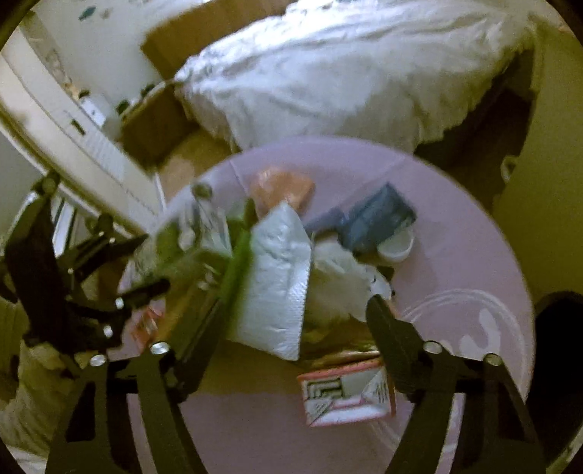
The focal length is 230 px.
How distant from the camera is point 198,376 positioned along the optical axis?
71 mm

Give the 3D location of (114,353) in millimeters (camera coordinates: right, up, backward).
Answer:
(-294, -190, -267)

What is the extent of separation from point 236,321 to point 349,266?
9.6 cm

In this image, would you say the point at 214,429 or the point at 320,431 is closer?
the point at 320,431

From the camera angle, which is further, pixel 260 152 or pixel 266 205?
pixel 260 152

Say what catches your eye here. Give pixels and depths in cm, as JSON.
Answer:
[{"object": "white cup", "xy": [396, 244], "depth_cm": 20.6}, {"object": "blue pack", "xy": [374, 217], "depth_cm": 20.4}, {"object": "pink box", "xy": [349, 392], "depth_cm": 9.0}, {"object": "white padded bag", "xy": [276, 278], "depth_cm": 15.6}]

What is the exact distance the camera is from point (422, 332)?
169 mm

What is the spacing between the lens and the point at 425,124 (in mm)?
475

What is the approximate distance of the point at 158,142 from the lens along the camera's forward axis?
1.61 m

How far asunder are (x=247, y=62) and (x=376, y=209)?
1.27 m

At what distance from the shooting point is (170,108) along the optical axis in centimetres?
148.8

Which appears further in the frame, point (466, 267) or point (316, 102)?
point (316, 102)

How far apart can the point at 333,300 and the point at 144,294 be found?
0.15 meters

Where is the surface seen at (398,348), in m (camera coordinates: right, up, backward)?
(0.040, -0.041, -0.073)

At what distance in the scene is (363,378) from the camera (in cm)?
9.1

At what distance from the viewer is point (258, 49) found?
1.07 metres

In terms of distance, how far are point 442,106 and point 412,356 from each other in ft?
2.24

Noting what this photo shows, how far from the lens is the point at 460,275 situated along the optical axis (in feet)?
0.57
